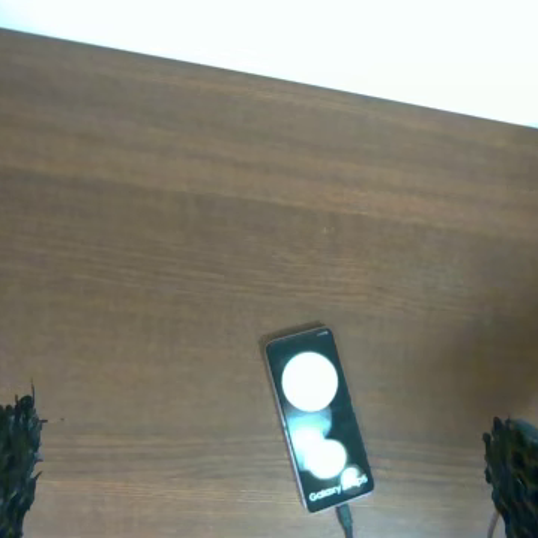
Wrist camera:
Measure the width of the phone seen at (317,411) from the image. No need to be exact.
Something like 7 cm.
